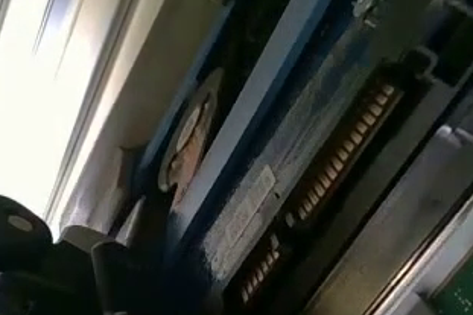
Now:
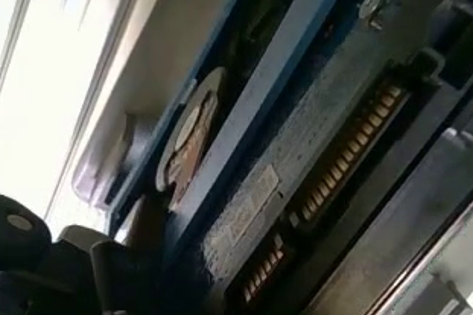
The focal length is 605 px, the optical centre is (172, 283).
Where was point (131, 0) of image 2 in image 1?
[126, 18]
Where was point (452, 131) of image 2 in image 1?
moved
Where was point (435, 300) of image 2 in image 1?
out of view
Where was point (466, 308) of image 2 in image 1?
out of view
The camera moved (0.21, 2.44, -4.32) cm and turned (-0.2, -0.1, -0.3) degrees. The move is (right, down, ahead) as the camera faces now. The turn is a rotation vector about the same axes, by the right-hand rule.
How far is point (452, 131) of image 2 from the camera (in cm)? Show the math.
Match in image 1: it moved, so can't triangulate
Depth ~ 8.8 cm
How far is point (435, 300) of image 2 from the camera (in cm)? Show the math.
Match in image 1: out of view, so can't triangulate
Depth ~ 30.3 cm
